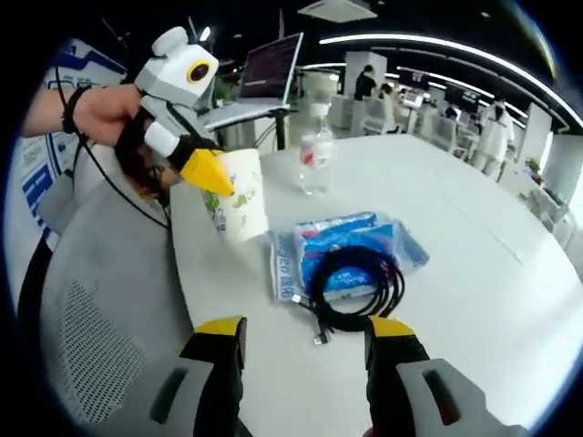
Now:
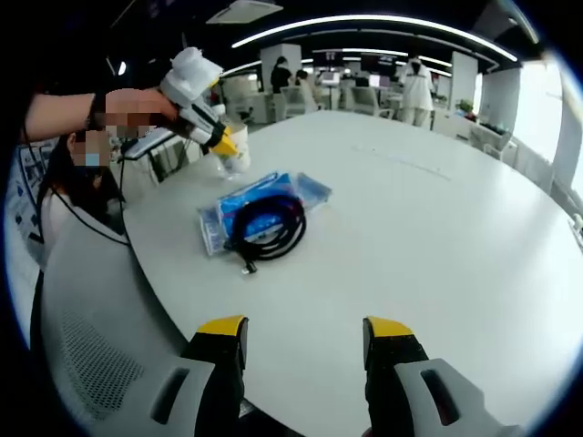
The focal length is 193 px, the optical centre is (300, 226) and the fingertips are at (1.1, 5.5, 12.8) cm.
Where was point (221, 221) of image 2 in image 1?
[299, 261]
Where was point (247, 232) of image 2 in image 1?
[328, 286]
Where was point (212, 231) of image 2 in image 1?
[284, 270]
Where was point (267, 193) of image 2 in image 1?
[361, 241]
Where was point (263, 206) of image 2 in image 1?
[354, 257]
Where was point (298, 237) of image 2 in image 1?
[387, 308]
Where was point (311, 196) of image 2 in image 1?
[407, 259]
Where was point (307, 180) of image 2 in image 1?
[406, 237]
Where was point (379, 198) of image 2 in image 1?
[466, 275]
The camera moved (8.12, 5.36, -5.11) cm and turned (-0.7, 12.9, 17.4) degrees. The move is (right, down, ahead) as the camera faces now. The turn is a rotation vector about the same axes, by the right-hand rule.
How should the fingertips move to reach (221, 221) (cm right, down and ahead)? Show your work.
In image 1: (299, 261)
Lens distortion: too large to triangulate
Depth ≈ 26.8 cm
Right of the camera ≈ -11.6 cm
Down from the camera ≈ -0.7 cm
From the fingertips = (right, down, depth) − fingertips = (-11.6, -0.7, 26.8) − (1.1, 5.5, 12.8) = (-12.7, -6.2, 14.0) cm
Would the fingertips close on that exact spot? no
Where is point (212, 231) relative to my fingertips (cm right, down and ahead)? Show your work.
In image 1: (284, 270)
Lens distortion: small
With the camera's turn undone = (284, 270) rotated by (0.7, -12.9, -17.4) degrees = (254, 279)
Shift in y = 279 − 231 = 48 px
Pixels from centre = 279 − 226 = 53 px
Depth = (focal length × move down − pixels from centre × move ahead) ÷ shift = (193 × 5.36 − 53 × (-5.11)) ÷ 48 = (1034.48 − (-270.83)) ÷ 48 = 1305.31 ÷ 48 = 27.2 cm
Right of the camera ≈ -13.3 cm
Down from the camera ≈ 0.8 cm
From the fingertips = (right, down, depth) − fingertips = (-13.3, 0.8, 27.2) − (1.1, 5.5, 12.8) = (-14.4, -4.7, 14.4) cm
Would the fingertips close on that exact spot? no
